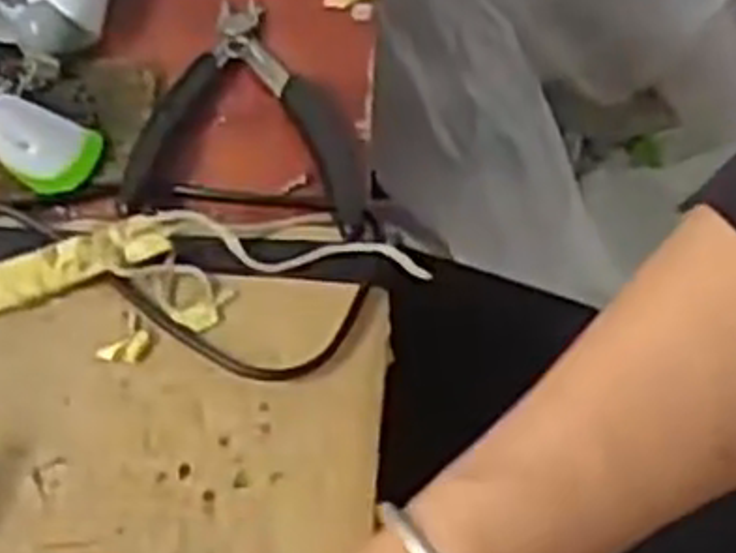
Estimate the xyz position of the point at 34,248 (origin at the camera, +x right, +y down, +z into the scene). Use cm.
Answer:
(-11.9, -1.0, 45.8)

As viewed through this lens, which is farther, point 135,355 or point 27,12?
point 27,12

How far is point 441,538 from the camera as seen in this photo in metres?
0.316

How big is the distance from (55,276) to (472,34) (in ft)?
1.148

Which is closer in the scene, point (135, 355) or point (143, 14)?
point (135, 355)

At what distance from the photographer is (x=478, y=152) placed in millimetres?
701

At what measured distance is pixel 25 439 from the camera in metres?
0.417

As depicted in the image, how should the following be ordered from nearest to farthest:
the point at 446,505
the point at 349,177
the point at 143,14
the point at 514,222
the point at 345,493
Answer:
the point at 446,505 < the point at 345,493 < the point at 349,177 < the point at 143,14 < the point at 514,222

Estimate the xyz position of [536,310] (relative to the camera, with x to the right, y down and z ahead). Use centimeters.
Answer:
(7.1, 1.4, 55.2)

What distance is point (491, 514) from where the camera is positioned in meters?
0.316

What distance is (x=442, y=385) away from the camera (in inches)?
21.56

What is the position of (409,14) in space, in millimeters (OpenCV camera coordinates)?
(22, -140, 693)

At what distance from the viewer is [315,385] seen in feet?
1.399

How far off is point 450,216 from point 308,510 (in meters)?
0.314

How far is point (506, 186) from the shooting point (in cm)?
70.3

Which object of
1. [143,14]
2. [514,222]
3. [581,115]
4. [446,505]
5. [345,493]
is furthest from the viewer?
[581,115]

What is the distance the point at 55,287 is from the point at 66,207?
4.1 cm

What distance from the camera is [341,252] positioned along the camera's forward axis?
1.484 ft

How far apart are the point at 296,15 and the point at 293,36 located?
0.013m

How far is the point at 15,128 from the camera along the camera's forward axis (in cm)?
45.9

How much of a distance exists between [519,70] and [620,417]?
42.3 cm

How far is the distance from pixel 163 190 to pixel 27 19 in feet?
0.313
